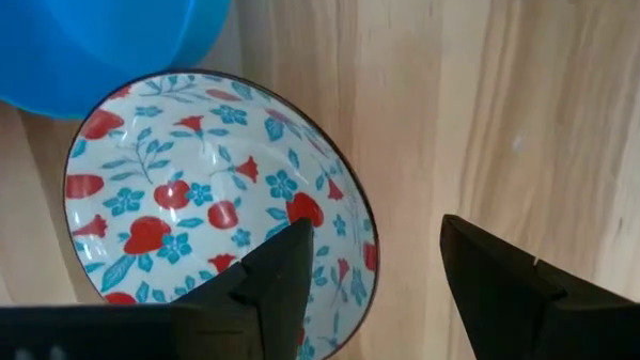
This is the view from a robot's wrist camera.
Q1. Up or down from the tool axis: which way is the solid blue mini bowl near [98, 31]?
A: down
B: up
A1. B

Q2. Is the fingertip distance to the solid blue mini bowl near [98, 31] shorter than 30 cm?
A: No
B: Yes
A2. B

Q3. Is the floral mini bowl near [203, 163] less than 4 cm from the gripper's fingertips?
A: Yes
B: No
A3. B

